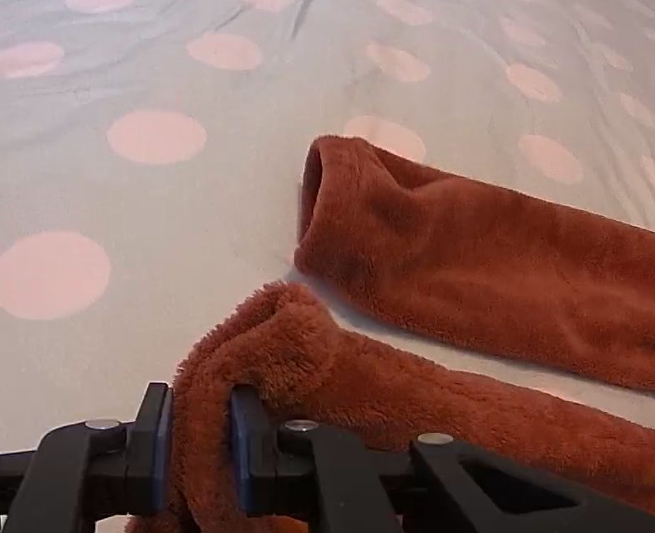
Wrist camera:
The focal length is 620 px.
The depth gap between the surface at (130, 300) and the farther surface at (548, 47) is 40.1 cm.
Of the surface at (585, 83) and the surface at (98, 316), the one in front from the camera's view is the surface at (98, 316).
The camera sees the surface at (274, 212) at a depth of 43.4 cm.
Along the camera's viewing axis, the surface at (355, 173) is 38.6 cm out.
